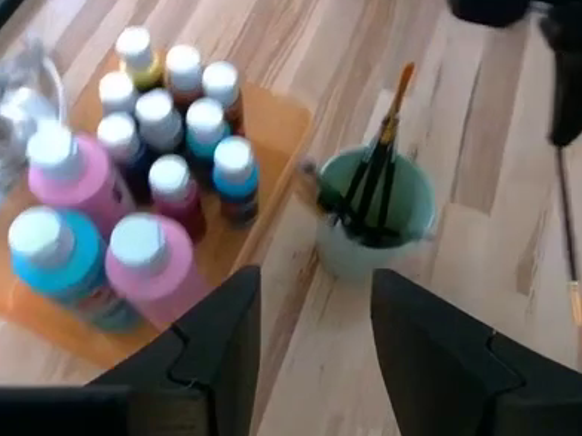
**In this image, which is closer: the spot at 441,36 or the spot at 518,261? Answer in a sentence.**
Depth-wise, of the spot at 441,36 and the spot at 518,261, the nearer is the spot at 518,261.

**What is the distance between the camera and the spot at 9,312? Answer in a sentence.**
Measured from the camera, the spot at 9,312 is 38.8 centimetres away.

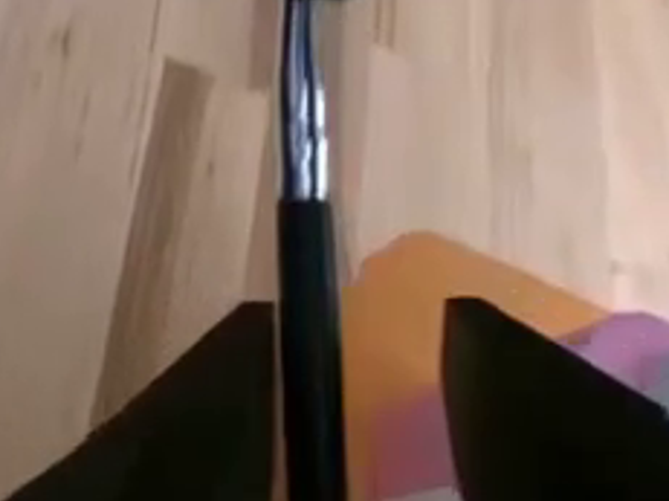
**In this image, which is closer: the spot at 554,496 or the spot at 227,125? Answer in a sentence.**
Depth-wise, of the spot at 554,496 and the spot at 227,125, the nearer is the spot at 554,496.

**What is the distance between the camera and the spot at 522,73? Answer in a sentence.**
Measured from the camera, the spot at 522,73 is 45.6 centimetres away.

